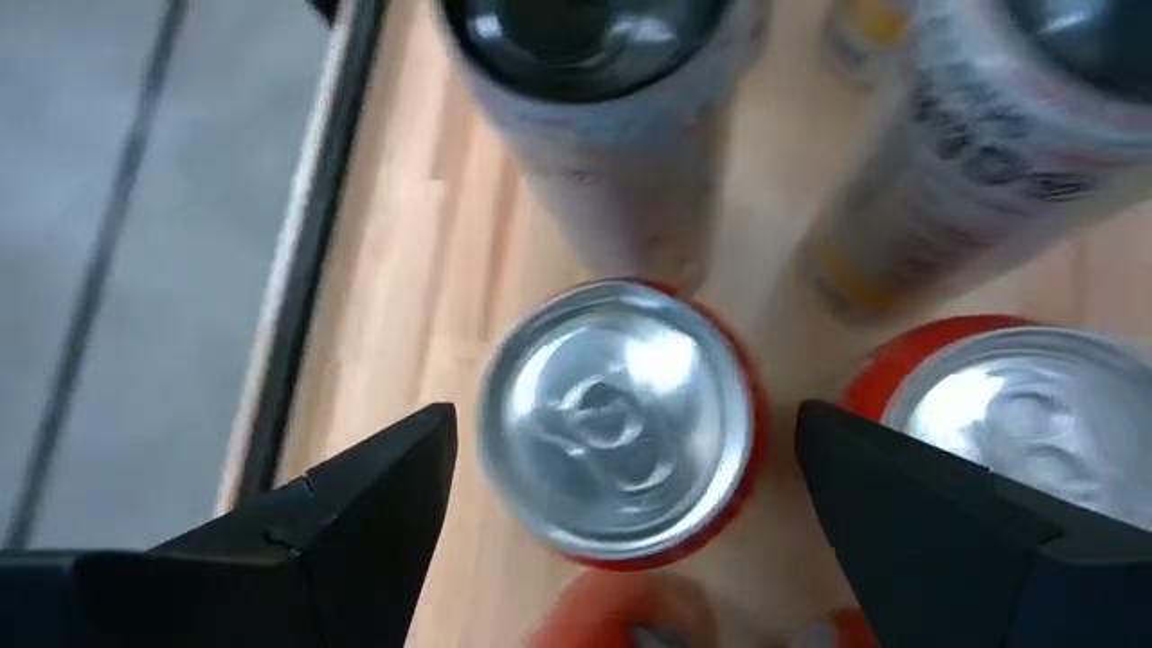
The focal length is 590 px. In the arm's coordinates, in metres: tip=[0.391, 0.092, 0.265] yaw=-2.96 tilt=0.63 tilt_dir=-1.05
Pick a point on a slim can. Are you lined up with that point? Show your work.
Slim can: pixel (1021, 395)
Where the gripper would land if it went straight down: (637, 431)
Error right in the image ≈ 0.069 m
Error up in the image ≈ 0.005 m
Image right, in the arm's axes = (cos(yaw), sin(yaw)) = (cos(-2.96), sin(-2.96)) = (-0.984, -0.181)
Image up, in the arm's axes = (-sin(yaw), cos(yaw)) = (0.181, -0.984)
Move = error right × image right + error up × image up = 0.069 × (-0.984, -0.181) + 0.005 × (0.181, -0.984) = (-0.067, -0.017) m
New position = tip + move = (0.391, 0.092) + (-0.067, -0.017) = (0.324, 0.075) m
Length of the move = √((-0.067)² + (-0.017)²) = 0.069 m
Lined up (within 0.02 m)? 0.069 ≥ 0.02, so no
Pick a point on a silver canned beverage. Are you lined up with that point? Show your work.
Silver canned beverage: pixel (602, 74)
Where the gripper would land if it went straight down: (637, 431)
Error right in the image ≈ 0.002 m
Error up in the image ≈ 0.055 m
Image right, in the arm's axes = (cos(yaw), sin(yaw)) = (cos(-2.96), sin(-2.96)) = (-0.984, -0.181)
Image up, in the arm's axes = (-sin(yaw), cos(yaw)) = (0.181, -0.984)
Move = error right × image right + error up × image up = 0.002 × (-0.984, -0.181) + 0.055 × (0.181, -0.984) = (0.008, -0.054) m
New position = tip + move = (0.391, 0.092) + (0.008, -0.054) = (0.399, 0.038) m
Length of the move = √(0.008² + (-0.054)²) = 0.055 m
Lined up (within 0.02 m)? 0.055 ≥ 0.02, so no
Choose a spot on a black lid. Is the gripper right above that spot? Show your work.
Black lid: pixel (573, 51)
Where the gripper would land if it went straight down: (637, 431)
Error right in the image ≈ -0.002 m
Error up in the image ≈ 0.058 m
Image right, in the arm's axes = (cos(yaw), sin(yaw)) = (cos(-2.96), sin(-2.96)) = (-0.984, -0.181)
Image up, in the arm's axes = (-sin(yaw), cos(yaw)) = (0.181, -0.984)
Move = error right × image right + error up × image up = -0.002 × (-0.984, -0.181) + 0.058 × (0.181, -0.984) = (0.012, -0.057) m
New position = tip + move = (0.391, 0.092) + (0.012, -0.057) = (0.403, 0.035) m
Length of the move = √(0.012² + (-0.057)²) = 0.058 m
Lined up (within 0.02 m)? 0.058 ≥ 0.02, so no
